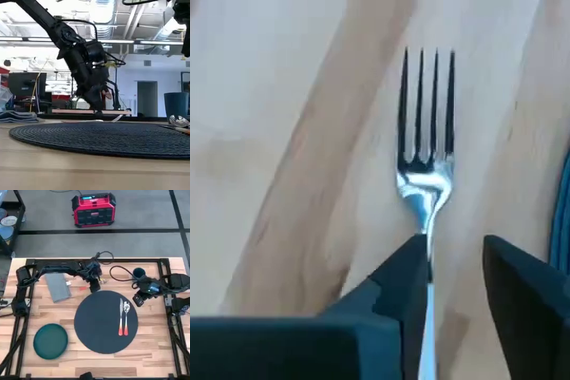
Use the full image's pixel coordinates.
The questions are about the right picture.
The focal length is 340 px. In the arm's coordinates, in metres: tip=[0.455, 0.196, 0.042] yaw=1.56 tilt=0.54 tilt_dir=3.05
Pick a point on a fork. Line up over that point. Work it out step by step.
Fork: pixel (427, 181)
Going straight down, the gripper lands at: (447, 254)
Offset right in the image ≈ -0.009 m
Offset up in the image ≈ 0.032 m
Image right, in the arm's axes = (cos(yaw), sin(yaw)) = (cos(1.56), sin(1.56)) = (0.011, 1.000)
Image up, in the arm's axes = (-sin(yaw), cos(yaw)) = (-1.000, 0.011)
Move = offset right × image right + offset up × image up = -0.009 × (0.011, 1.000) + 0.032 × (-1.000, 0.011) = (-0.032, -0.009) m
Target = tip + move = (0.455, 0.196) + (-0.032, -0.009) = (0.423, 0.187) m
Length of the move = √((-0.032)² + (-0.009)²) = 0.033 m
Lined up before moving (within 0.02 m)? 0.033 ≥ 0.02, so no
